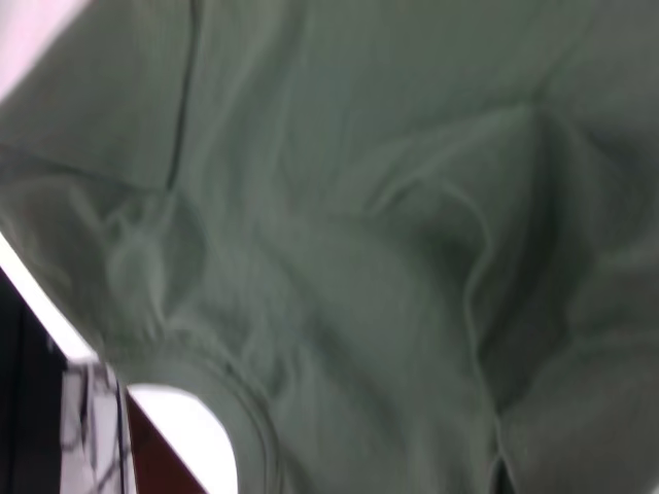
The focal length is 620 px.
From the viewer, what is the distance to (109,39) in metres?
0.495

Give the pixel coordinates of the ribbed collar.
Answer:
[242,412]

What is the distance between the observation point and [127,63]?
0.480m
